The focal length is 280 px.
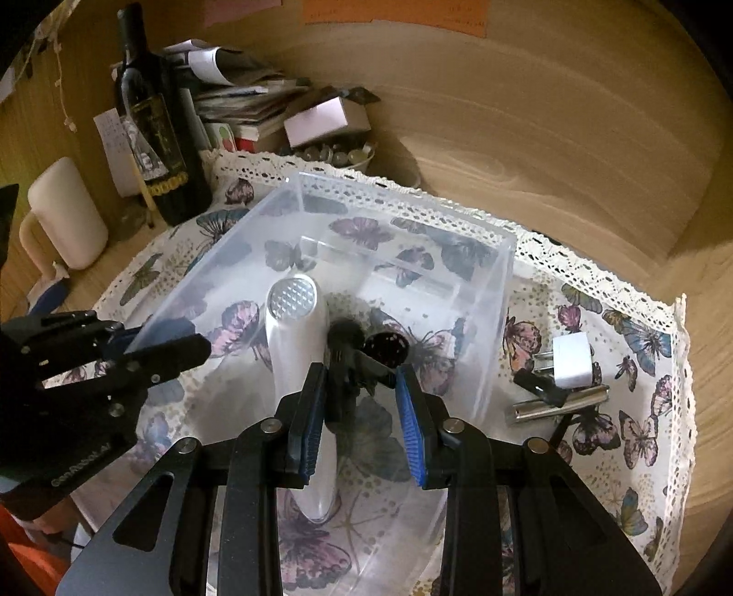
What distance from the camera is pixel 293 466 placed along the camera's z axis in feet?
0.216

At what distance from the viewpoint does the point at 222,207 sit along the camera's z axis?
293 millimetres

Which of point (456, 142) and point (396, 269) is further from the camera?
point (456, 142)

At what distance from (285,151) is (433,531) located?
0.353 m

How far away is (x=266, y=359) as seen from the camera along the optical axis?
0.183 metres

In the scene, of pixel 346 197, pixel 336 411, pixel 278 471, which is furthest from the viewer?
pixel 346 197

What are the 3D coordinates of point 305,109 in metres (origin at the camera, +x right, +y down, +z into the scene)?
(-0.055, -0.197, 0.234)

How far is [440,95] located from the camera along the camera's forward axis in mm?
232

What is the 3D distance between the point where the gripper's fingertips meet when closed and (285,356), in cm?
4.8

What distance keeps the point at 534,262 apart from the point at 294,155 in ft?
0.881

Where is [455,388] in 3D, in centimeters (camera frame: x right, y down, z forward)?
(6.4, 5.5, 17.4)

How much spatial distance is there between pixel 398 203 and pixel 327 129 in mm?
140

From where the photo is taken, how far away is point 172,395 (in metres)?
0.161

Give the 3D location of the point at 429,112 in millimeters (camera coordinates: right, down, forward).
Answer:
(77, -211, 253)

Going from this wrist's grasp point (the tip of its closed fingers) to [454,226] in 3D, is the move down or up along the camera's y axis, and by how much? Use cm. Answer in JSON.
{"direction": "up", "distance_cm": 8.6}

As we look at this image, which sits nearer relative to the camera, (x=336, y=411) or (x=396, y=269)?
(x=336, y=411)

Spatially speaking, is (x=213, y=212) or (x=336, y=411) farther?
(x=213, y=212)

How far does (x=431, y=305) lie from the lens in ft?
0.695

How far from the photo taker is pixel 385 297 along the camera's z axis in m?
0.215

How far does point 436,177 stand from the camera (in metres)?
0.311

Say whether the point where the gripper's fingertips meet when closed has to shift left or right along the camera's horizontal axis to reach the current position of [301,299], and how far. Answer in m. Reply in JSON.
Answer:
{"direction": "left", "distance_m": 0.035}

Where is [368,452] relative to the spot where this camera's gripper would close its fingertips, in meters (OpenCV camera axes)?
(0.004, 0.050, 0.021)

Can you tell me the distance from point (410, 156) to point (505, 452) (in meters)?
0.324

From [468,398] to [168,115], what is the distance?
1.200ft

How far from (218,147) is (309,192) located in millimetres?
168

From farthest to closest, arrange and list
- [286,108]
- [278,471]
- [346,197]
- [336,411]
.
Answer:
[286,108] → [346,197] → [336,411] → [278,471]

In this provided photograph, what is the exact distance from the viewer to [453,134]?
0.261 meters
